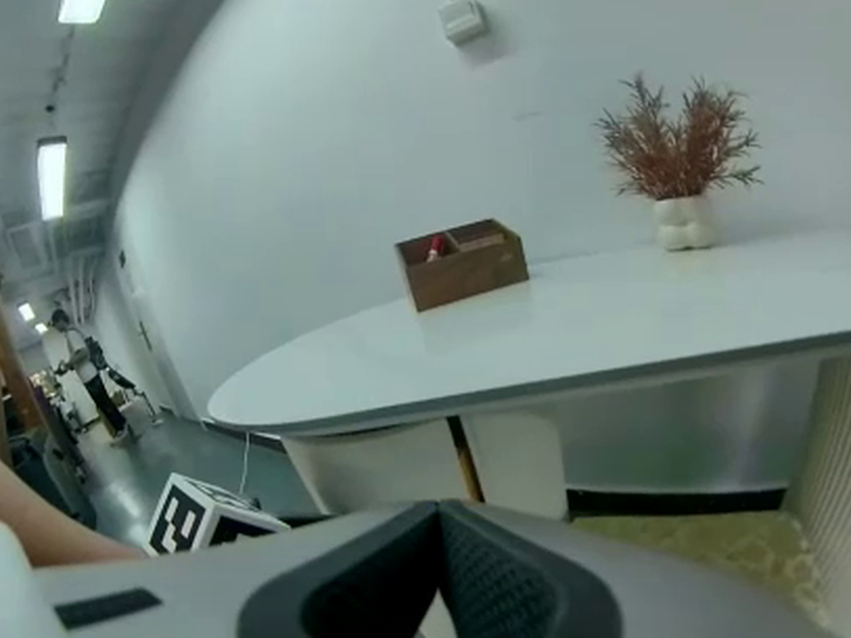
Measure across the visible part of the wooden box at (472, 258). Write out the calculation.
Real size ≈ 19.3 cm
Edge pixels: (406, 278), (521, 244)
Size in pixels = sqrt((521 - 406)^2 + (278 - 244)^2) = 120 px
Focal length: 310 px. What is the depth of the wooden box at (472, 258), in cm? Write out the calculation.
Depth = focal length * real size / size in pixels = 310 * 19.3 / 120 = 49.9 cm
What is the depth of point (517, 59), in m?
0.524
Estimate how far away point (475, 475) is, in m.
0.336
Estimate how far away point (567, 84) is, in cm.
50.5
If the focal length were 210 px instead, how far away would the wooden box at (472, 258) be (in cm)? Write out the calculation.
Depth = focal length * real size / size in pixels = 210 * 19.3 / 120 = 33.8 cm
